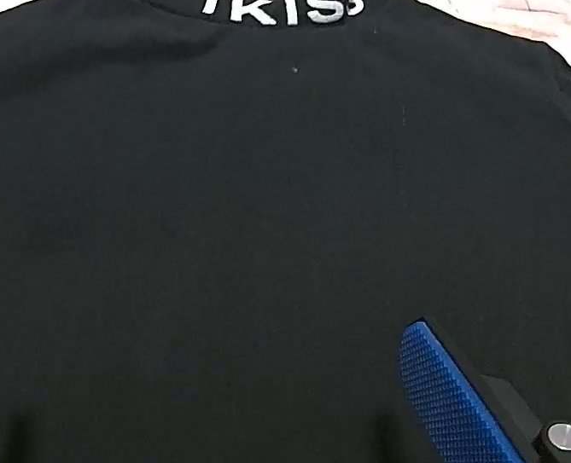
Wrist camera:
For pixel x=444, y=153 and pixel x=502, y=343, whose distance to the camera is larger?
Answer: pixel x=444, y=153
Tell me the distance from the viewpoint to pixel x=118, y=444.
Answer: approximately 0.136m
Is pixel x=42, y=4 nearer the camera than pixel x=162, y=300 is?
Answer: no
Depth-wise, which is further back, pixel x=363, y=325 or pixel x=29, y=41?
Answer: pixel x=29, y=41
